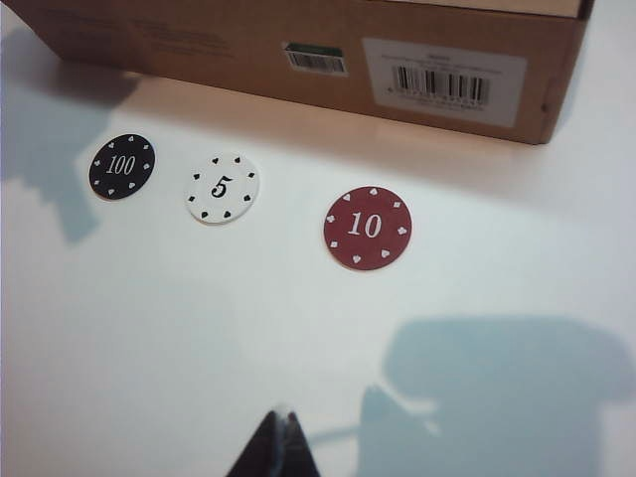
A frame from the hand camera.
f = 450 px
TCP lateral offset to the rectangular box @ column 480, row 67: right by 6.3 cm
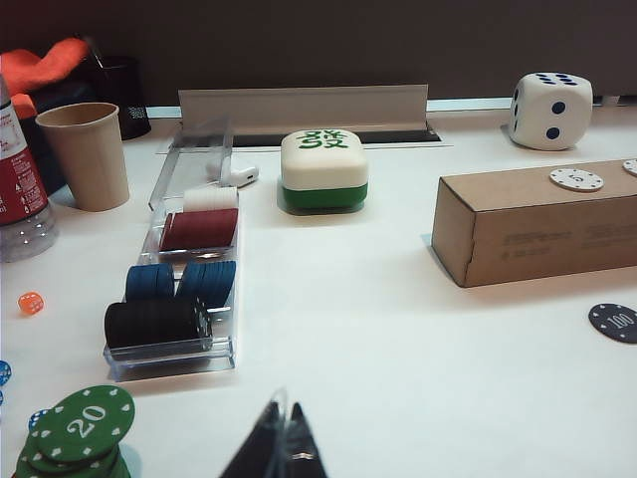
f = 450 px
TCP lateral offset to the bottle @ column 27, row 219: left by 24.7 cm
